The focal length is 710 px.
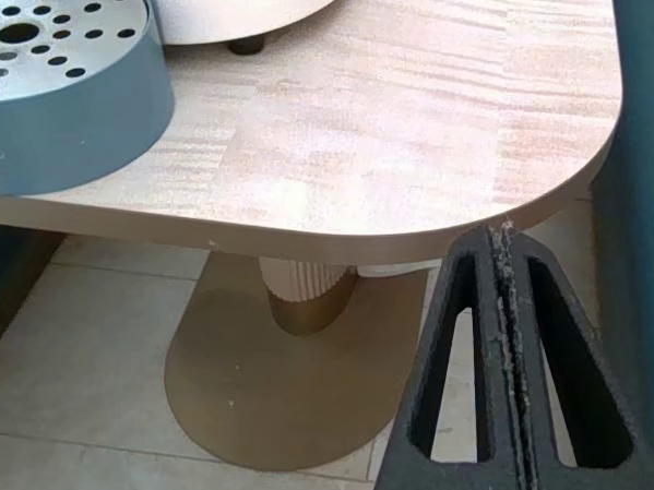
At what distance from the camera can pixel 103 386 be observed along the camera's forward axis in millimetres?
1049

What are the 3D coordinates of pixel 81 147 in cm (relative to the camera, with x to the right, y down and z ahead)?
(-10.3, -4.1, 32.0)

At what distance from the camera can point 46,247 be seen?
121.4cm

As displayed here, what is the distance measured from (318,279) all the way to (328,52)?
0.646m

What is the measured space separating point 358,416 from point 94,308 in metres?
0.462

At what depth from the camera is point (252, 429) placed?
97.4 centimetres

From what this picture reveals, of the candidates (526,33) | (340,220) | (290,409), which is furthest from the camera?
(290,409)

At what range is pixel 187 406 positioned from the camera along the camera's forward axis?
1.009 meters

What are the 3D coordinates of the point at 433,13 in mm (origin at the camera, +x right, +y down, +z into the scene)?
(64, -136, 415)

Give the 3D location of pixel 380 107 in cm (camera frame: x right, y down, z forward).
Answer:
(2.8, -6.9, 35.7)

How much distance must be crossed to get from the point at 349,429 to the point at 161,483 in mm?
254

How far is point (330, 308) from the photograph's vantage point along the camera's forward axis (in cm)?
108.2

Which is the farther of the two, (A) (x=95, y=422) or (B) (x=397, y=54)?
(A) (x=95, y=422)

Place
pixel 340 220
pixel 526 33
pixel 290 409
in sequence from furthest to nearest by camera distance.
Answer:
pixel 290 409, pixel 526 33, pixel 340 220

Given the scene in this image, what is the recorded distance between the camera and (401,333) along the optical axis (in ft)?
3.492

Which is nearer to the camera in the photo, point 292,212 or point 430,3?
point 292,212

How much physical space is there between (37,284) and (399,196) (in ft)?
3.298

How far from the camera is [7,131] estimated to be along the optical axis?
0.991 feet

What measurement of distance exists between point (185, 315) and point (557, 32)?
33.20 inches

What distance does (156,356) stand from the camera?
1076 mm

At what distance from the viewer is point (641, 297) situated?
1.989ft

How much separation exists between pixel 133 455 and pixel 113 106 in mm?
749

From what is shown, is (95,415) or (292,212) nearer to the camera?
(292,212)
